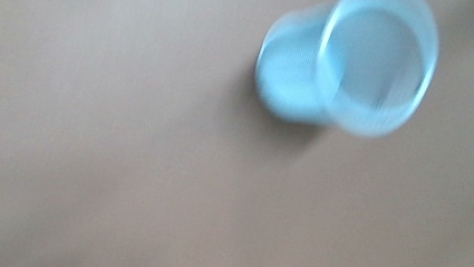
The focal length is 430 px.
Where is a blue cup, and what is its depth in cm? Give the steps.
Position in the image: (352, 74)
Edges: (266, 34), (434, 70)
Apparent size = sqrt((434 - 266)^2 + (70 - 34)^2) = 172 px
Actual size ≈ 13.1 cm
Distance = focal length * actual size / apparent size = 430 * 13.1 / 172 = 32.8 cm
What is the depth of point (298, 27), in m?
0.348
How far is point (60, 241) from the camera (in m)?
0.338
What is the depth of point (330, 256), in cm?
39.7
